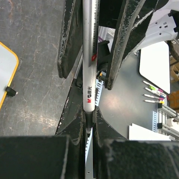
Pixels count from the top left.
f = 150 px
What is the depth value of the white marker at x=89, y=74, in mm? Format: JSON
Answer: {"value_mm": 108}
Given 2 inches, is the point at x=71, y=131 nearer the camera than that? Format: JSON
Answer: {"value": false}
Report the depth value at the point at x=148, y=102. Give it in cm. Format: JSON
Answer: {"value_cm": 76.4}
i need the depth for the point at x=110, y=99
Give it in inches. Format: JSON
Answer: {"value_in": 24.4}
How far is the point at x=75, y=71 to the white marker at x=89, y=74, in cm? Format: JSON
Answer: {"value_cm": 46.4}
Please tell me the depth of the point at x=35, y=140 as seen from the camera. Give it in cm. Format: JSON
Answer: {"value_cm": 3.3}
